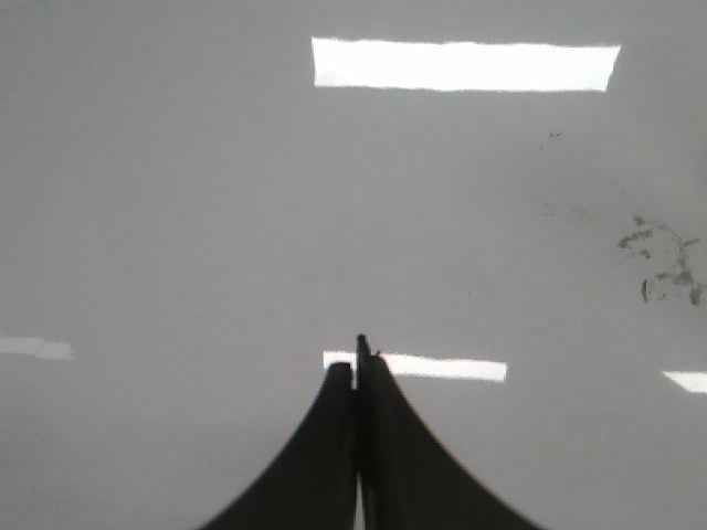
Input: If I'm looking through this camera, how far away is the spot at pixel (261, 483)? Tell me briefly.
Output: That's 72 millimeters.
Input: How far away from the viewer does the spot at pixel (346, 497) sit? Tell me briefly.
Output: I'd say 67 millimeters.
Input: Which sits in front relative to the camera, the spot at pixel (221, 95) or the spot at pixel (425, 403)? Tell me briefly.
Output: That would be the spot at pixel (425, 403).
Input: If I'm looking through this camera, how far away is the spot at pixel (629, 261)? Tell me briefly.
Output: I'd say 357 millimeters.
